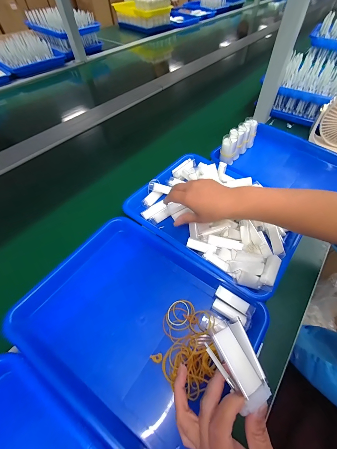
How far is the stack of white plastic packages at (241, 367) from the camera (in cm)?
20.4
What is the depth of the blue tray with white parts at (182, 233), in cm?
42.5
